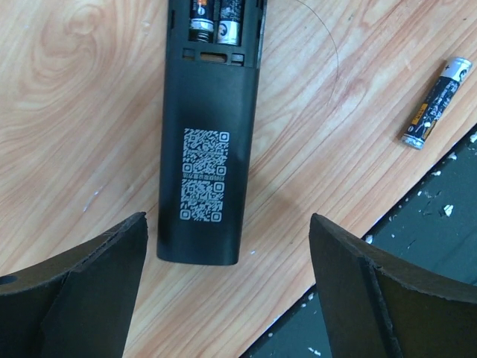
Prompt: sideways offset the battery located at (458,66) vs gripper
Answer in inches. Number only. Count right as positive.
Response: 3.9

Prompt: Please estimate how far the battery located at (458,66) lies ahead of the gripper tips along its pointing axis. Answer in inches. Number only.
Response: 1.8

